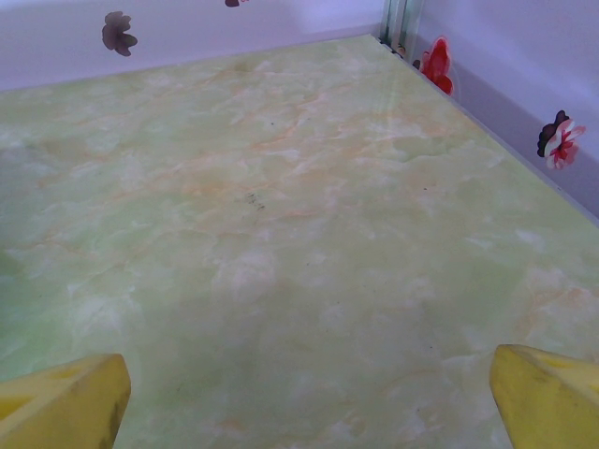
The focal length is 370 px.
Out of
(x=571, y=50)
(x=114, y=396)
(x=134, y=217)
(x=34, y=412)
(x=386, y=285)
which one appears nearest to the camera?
(x=34, y=412)

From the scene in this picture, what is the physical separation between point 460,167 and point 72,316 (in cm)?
25.0

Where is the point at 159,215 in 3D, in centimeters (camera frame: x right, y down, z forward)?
(-8.8, -0.6, 22.5)

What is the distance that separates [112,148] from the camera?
0.274 metres

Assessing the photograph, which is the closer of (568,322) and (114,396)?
(114,396)

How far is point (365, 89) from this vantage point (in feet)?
1.075

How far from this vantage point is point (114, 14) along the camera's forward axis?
0.355 m

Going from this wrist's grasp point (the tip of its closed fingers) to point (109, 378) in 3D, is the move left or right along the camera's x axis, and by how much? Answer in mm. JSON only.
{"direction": "left", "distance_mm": 48}

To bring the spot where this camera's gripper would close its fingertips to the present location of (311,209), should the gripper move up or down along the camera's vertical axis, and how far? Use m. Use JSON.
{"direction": "up", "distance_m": 0.046}

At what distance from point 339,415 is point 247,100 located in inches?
10.23

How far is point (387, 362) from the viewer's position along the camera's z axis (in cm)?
16.2

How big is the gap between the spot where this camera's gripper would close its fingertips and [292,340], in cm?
7.9

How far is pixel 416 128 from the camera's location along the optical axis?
284 mm

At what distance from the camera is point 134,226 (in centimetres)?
21.9

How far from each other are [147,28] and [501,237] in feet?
1.254

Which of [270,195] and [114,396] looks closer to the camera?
[114,396]

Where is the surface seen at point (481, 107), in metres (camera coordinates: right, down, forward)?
(0.185, -0.122, 0.372)

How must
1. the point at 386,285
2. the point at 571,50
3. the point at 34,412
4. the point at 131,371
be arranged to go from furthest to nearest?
the point at 571,50 > the point at 386,285 > the point at 131,371 > the point at 34,412

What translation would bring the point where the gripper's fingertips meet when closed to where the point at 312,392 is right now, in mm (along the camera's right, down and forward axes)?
(2, 34, 61)

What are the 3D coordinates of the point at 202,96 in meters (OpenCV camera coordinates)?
(-0.089, -0.114, 0.324)

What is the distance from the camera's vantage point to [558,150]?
11.90 inches

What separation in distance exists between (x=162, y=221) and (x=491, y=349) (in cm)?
19.0

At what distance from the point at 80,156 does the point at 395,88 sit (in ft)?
0.871

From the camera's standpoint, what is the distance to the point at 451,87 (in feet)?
1.335

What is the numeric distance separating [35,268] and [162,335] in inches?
3.56

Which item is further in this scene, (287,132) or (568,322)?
(287,132)

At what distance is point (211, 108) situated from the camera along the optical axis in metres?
0.310
